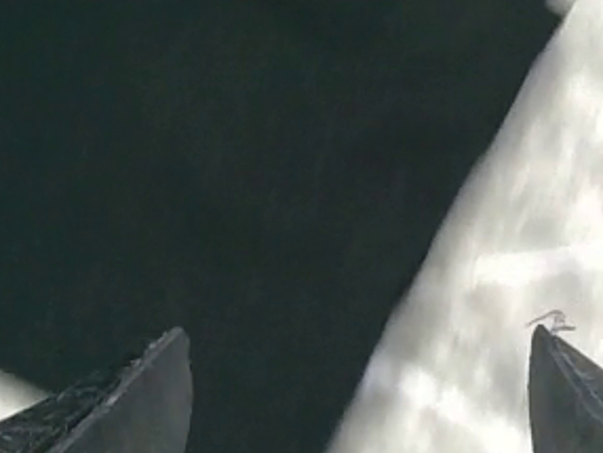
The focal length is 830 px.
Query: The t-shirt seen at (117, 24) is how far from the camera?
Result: The camera is separated from the t-shirt seen at (117, 24) by 0.320 metres.
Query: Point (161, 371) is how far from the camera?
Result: The camera is separated from point (161, 371) by 0.134 metres.
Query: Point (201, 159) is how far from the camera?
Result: The camera is separated from point (201, 159) by 0.313 metres.
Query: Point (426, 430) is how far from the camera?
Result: The camera is separated from point (426, 430) by 0.311 metres.
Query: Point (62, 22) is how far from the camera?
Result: The camera is separated from point (62, 22) by 0.321 metres.
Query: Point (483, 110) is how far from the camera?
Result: The camera is separated from point (483, 110) by 0.309 metres.
